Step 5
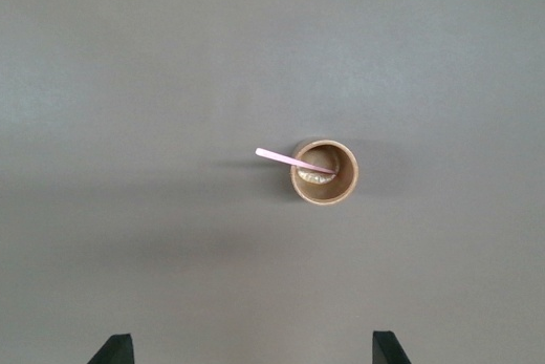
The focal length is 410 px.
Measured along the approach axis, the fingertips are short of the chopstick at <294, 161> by 32.9 cm.
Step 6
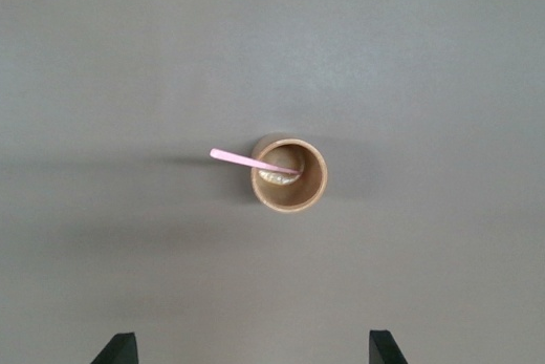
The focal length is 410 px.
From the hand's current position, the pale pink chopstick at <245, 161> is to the left.
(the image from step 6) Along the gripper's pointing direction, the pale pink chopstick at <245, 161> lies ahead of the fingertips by 24.3 cm.
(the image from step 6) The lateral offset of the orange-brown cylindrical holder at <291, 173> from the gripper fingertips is 2.8 cm to the right.
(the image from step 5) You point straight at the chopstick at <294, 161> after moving 3.1 cm to the right and 5.8 cm up.
